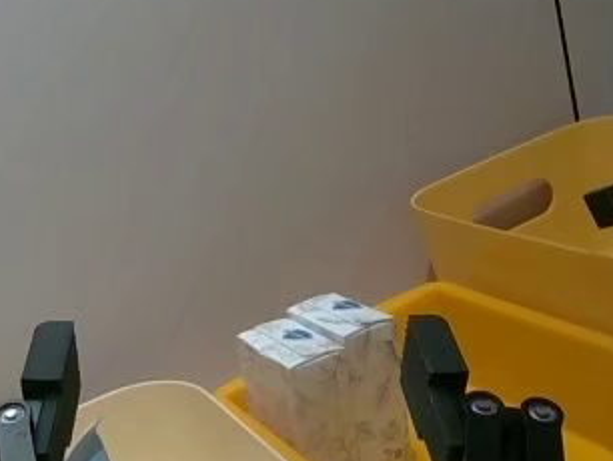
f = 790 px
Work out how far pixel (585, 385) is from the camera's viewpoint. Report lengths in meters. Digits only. 0.446
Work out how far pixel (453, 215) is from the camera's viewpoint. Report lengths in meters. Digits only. 0.588
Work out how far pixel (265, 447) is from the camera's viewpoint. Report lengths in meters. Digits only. 0.389
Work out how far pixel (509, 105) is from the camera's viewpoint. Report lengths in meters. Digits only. 0.613
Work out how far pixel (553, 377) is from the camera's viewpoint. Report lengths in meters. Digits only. 0.464
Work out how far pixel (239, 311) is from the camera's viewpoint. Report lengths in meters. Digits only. 0.534
